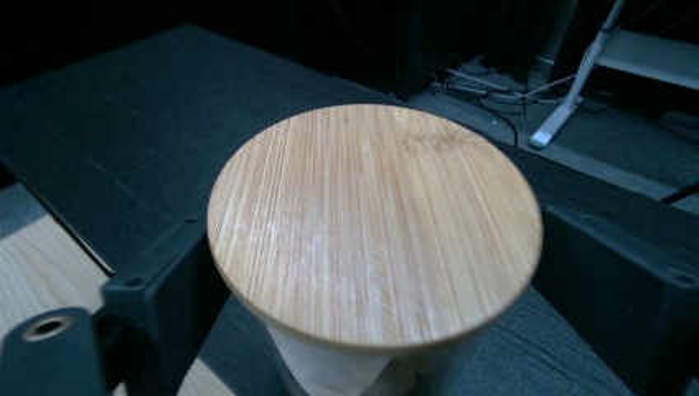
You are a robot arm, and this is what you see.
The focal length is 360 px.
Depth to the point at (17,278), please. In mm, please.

436mm.

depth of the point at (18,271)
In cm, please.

44.3cm.

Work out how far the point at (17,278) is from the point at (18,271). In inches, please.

0.4in.

